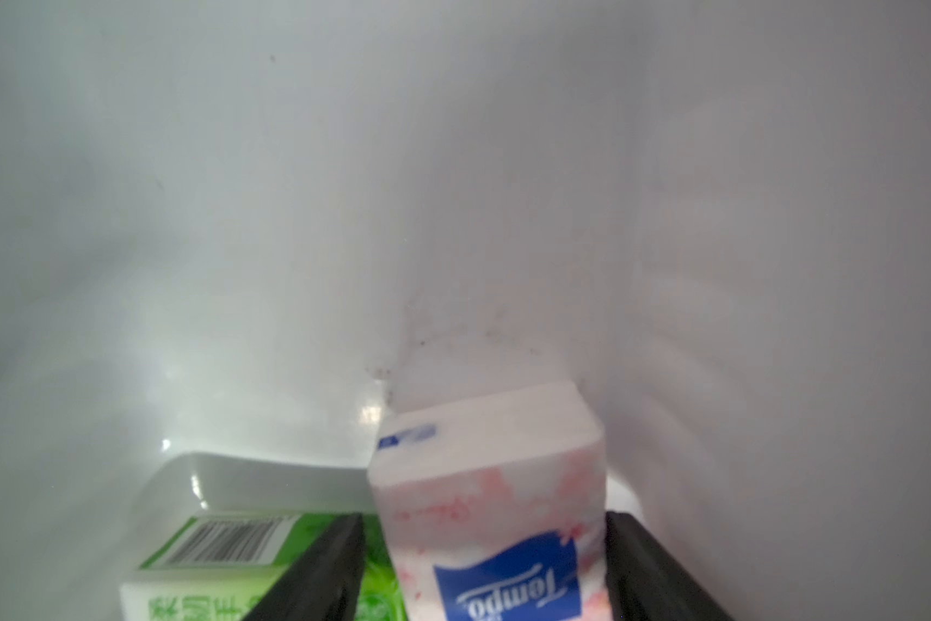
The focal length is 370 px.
- the green packet seen at (x=211, y=566) L/R: Left
- fingertips to the pink packet seen at (x=505, y=587): Right 1 centimeter / down 0 centimeters / back 1 centimeter
